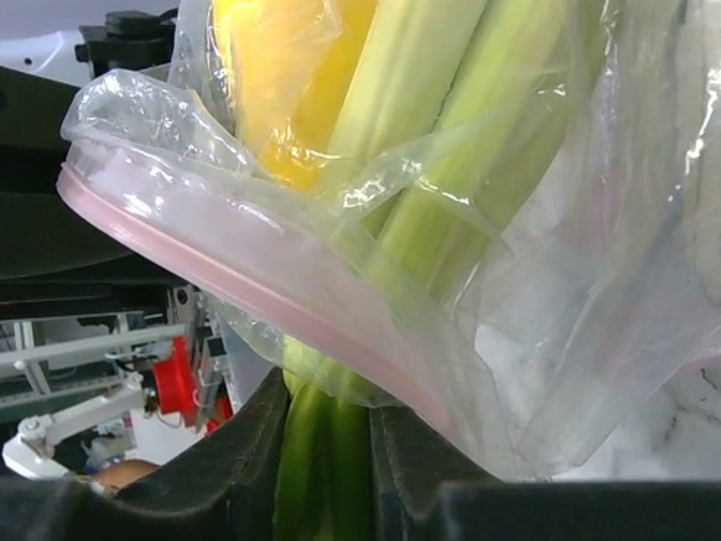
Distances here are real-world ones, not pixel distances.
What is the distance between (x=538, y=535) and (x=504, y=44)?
0.115 metres

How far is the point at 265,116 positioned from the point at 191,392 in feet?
3.687

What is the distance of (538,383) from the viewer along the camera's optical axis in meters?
0.248

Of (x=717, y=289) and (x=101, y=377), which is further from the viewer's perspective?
(x=101, y=377)

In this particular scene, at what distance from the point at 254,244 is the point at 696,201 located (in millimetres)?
130

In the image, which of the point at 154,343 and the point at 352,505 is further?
the point at 154,343

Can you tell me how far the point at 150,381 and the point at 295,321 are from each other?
1218mm

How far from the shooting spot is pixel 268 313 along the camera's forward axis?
107mm

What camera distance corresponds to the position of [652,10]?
0.523 ft

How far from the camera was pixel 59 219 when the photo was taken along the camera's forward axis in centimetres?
15.4

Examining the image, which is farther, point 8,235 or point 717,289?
point 717,289

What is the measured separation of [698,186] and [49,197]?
0.180 metres

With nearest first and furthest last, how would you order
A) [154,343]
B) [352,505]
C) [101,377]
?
[352,505]
[154,343]
[101,377]

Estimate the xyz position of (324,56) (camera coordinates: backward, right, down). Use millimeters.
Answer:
(-133, -8, -48)

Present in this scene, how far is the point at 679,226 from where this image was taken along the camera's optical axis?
17.0 centimetres

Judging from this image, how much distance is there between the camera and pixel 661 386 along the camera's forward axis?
7.62 inches

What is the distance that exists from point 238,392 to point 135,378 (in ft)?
1.416

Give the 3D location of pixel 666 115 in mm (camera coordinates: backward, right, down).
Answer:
(-167, 88, -45)

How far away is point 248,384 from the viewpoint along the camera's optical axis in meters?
0.798

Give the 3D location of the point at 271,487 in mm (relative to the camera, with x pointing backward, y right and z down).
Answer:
(-90, -14, 35)

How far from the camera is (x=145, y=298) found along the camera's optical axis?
207mm

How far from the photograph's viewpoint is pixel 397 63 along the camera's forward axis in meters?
0.123

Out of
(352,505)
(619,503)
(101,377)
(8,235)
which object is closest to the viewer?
(619,503)
